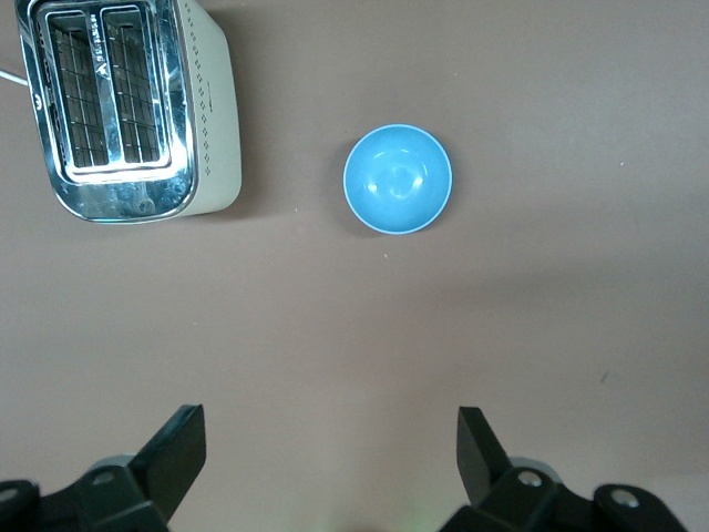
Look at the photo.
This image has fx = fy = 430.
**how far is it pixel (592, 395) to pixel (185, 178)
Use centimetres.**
62.6 centimetres

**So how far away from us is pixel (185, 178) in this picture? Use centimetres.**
42.1 centimetres

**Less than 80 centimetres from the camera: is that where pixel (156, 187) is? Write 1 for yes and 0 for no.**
1

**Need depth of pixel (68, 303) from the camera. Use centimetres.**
63.2 centimetres

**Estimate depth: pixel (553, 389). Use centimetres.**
63.5 centimetres

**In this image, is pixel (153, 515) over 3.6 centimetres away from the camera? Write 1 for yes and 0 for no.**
1

